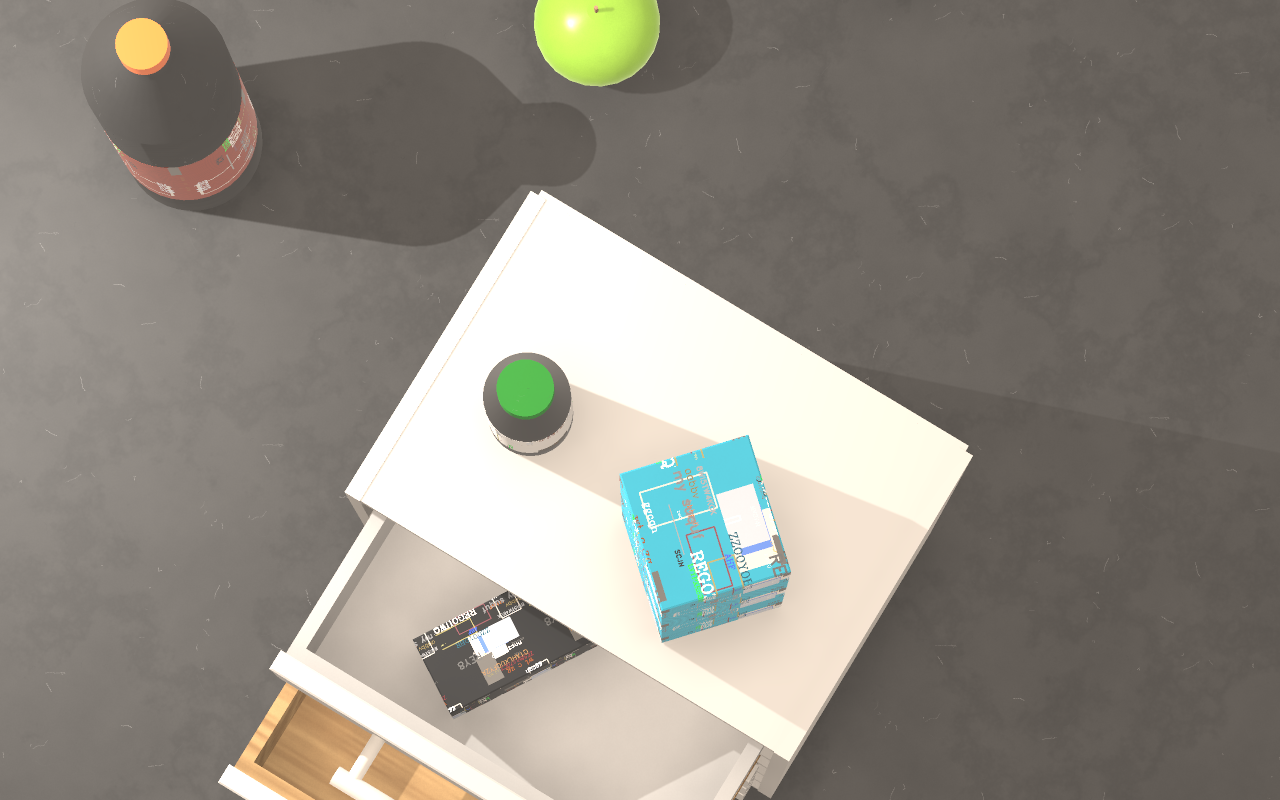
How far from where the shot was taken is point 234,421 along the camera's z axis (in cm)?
304.8

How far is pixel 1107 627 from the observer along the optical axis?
9.938 ft

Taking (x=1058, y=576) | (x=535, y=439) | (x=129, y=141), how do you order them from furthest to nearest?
(x=1058, y=576), (x=129, y=141), (x=535, y=439)

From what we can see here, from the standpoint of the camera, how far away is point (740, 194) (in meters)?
3.065

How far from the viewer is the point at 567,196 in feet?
10.058

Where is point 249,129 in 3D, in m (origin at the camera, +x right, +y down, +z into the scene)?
(-0.241, -0.167, 2.981)

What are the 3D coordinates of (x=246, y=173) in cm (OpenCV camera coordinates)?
(-24.8, -14.2, 304.1)

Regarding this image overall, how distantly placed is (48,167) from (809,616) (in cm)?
70.9

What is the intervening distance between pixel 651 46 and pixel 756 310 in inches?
7.07

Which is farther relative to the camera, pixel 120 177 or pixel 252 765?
pixel 120 177

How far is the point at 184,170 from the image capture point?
2.926 metres

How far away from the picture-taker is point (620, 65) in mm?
3020

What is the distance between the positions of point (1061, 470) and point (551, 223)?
21.02 inches

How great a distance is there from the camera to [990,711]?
9.917 feet

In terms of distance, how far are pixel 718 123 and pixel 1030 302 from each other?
0.228 m

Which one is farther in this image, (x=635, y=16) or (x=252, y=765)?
(x=635, y=16)

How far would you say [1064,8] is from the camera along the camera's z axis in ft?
10.105
